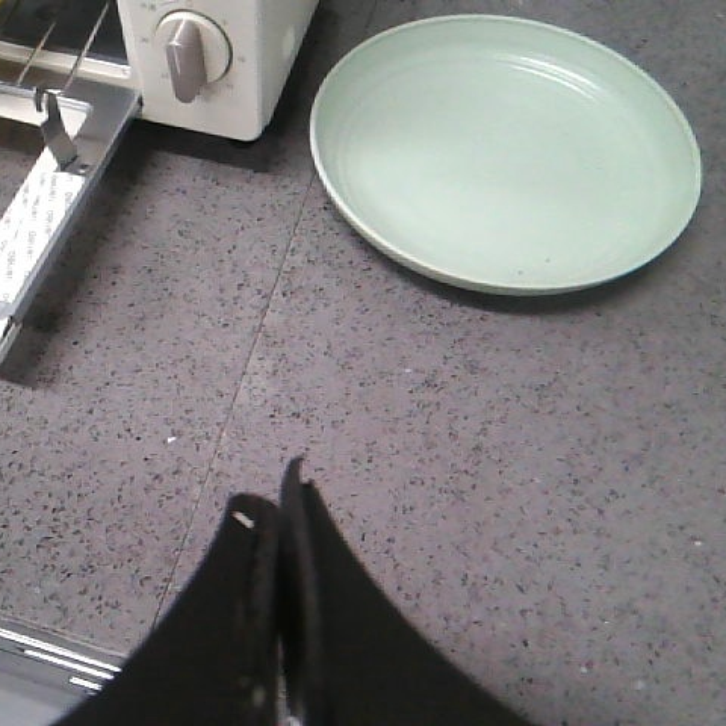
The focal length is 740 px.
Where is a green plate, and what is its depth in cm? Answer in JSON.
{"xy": [499, 152], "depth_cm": 41.2}
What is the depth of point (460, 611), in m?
0.289
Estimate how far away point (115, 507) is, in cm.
31.1
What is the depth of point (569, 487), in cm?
31.6
